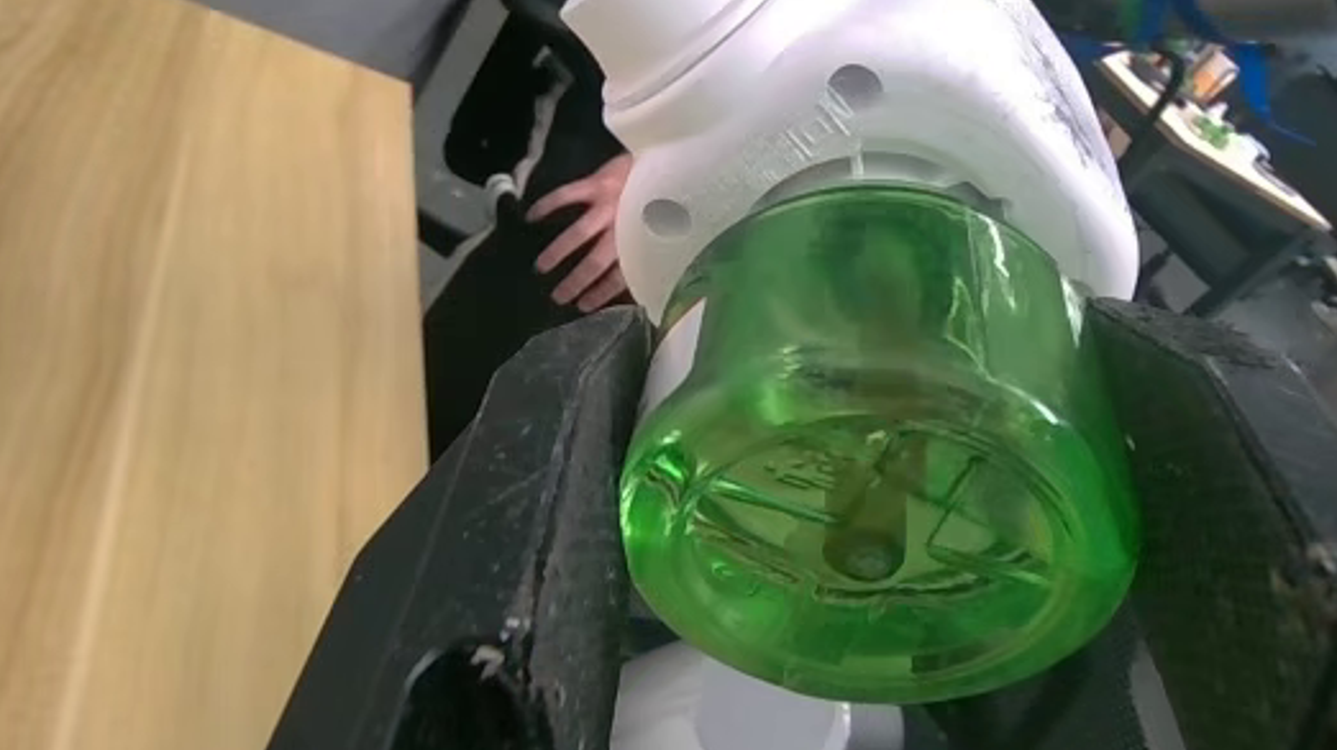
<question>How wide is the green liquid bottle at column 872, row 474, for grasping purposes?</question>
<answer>1.6 in.</answer>
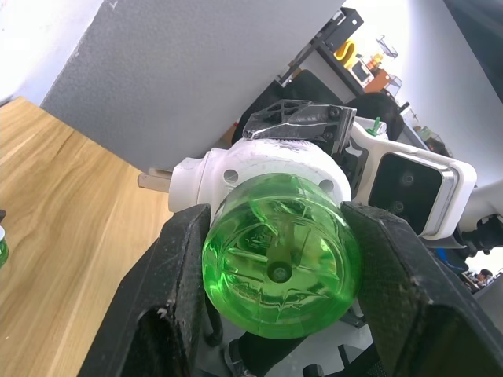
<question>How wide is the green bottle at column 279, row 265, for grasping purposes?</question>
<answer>1.6 in.</answer>
